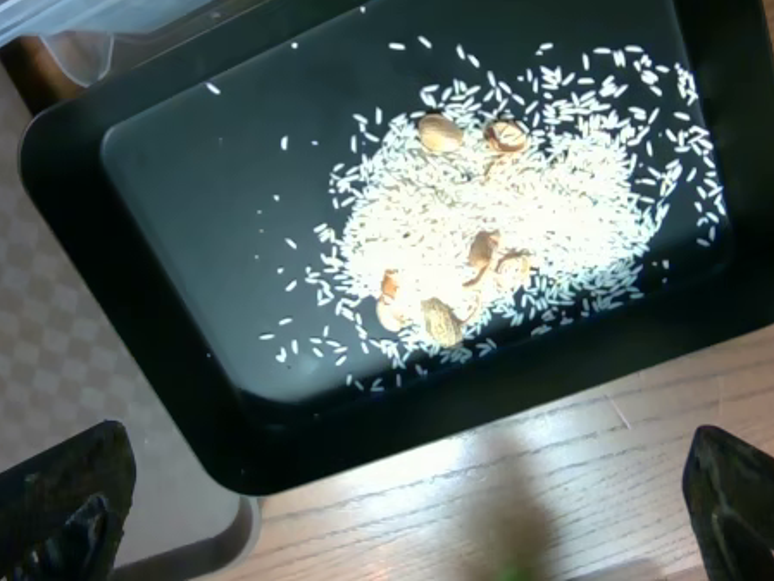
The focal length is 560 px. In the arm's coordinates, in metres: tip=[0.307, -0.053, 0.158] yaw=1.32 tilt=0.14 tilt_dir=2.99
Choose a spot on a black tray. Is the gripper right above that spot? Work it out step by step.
Black tray: pixel (156, 166)
Where the gripper would land: (408, 242)
Gap right in the image ≈ -0.112 m
Gap up in the image ≈ 0.032 m
Image right, in the arm's axes = (cos(yaw), sin(yaw)) = (cos(1.32), sin(1.32)) = (0.248, 0.969)
Image up, in the arm's axes = (-sin(yaw), cos(yaw)) = (-0.969, 0.248)
Move = gap right * image right + gap up * image up = -0.112 * (0.248, 0.969) + 0.032 * (-0.969, 0.248) = (-0.059, -0.101) m
Goal = tip + move = (0.307, -0.053) + (-0.059, -0.101) = (0.248, -0.154) m
Length of the move = sqrt((-0.059)^2 + (-0.101)^2) = 0.117 m
Lined up (within 0.02 m)? 0.117 >= 0.02, so no
